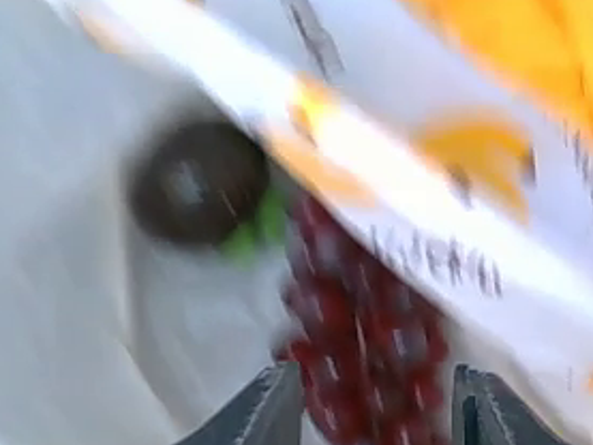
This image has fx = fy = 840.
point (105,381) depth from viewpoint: 0.39 metres.
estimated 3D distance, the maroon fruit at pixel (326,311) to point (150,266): 0.10 metres.
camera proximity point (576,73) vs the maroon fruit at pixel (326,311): The maroon fruit at pixel (326,311).
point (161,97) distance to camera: 0.43 metres.
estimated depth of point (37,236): 0.41 metres.
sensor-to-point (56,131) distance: 0.43 metres.
